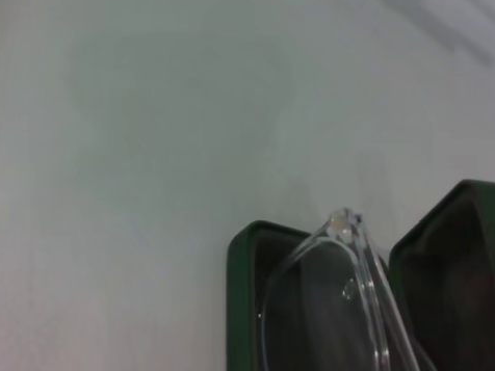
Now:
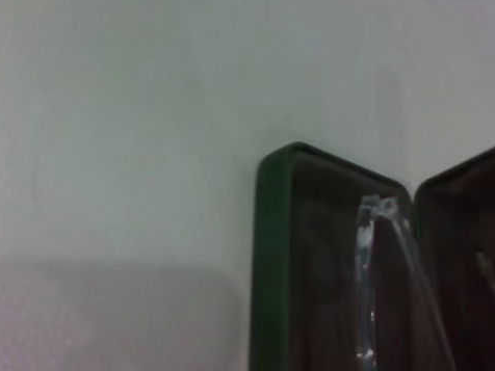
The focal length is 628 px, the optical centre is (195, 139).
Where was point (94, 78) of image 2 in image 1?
[83, 197]
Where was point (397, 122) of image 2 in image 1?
[398, 213]
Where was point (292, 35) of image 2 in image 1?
[278, 143]
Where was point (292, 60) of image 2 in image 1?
[279, 165]
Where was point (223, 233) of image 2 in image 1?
[209, 327]
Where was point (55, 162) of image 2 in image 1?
[47, 271]
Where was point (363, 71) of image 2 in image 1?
[356, 168]
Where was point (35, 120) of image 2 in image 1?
[30, 236]
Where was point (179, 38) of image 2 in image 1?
[164, 156]
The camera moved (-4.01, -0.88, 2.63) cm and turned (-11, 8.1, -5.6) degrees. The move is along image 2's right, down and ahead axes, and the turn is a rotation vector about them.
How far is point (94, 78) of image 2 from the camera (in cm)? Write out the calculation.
Match in image 1: (83, 197)
Lens distortion: small
Without the rotation = (83, 197) rotated by (11, -8.1, 5.6) degrees = (-12, 60)
Parallax in x = -12 - 94 = -106 px
Pixels from centre = -12 - 195 = -207 px
Depth = (focal length * move right - pixels from centre * move ahead) / parallax = (628 * (-4.01) - (-207) * 2.63) / (-106) = (-2518.28 - (-544.41)) / (-106) = -1973.87 / (-106) = 18.6 cm
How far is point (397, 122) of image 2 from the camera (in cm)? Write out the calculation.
Match in image 1: (398, 213)
Lens distortion: small
Without the rotation = (398, 213) rotated by (11, -8.1, 5.6) degrees = (301, 106)
Parallax in x = 301 - 397 = -96 px
Pixels from centre = 301 - 195 = 106 px
Depth = (focal length * move right - pixels from centre * move ahead) / parallax = (628 * (-4.01) - 106 * 2.63) / (-96) = (-2518.28 - 278.78) / (-96) = -2797.06 / (-96) = 29.1 cm
